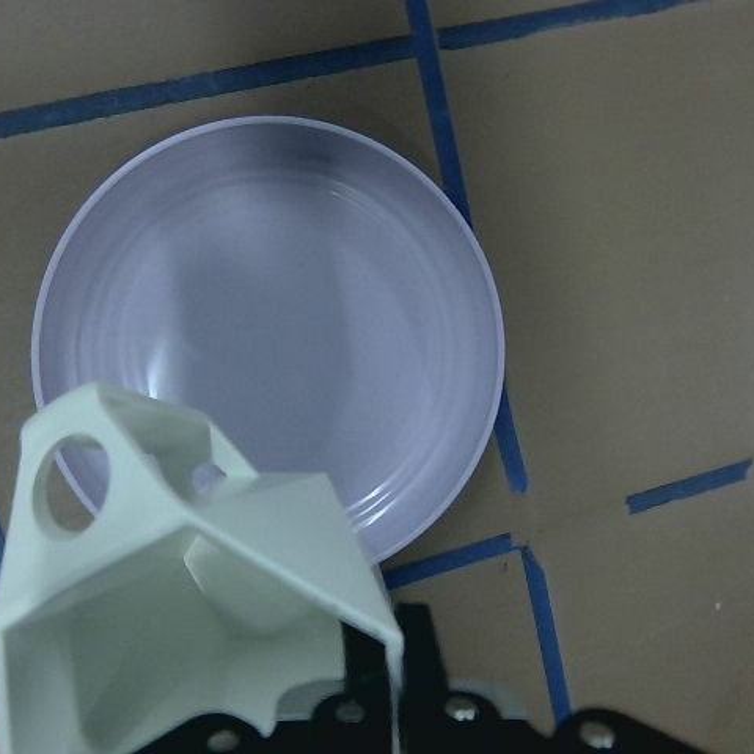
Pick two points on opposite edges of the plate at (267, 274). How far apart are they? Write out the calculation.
True span ≈ 19.4 cm
Edges: (78, 215), (497, 405)
Apparent span = √((497 - 78)² + (405 - 215)²) = 460 px
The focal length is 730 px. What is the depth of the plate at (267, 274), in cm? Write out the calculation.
Distance = focal length · true span / apparent span = 730 · 19.4 / 460 = 30.8 cm
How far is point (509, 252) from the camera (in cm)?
34.5
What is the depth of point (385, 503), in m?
0.338
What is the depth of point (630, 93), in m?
0.347
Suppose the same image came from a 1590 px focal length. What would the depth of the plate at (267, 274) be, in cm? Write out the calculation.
Distance = focal length · true span / apparent span = 1590 · 19.4 / 460 = 67.1 cm
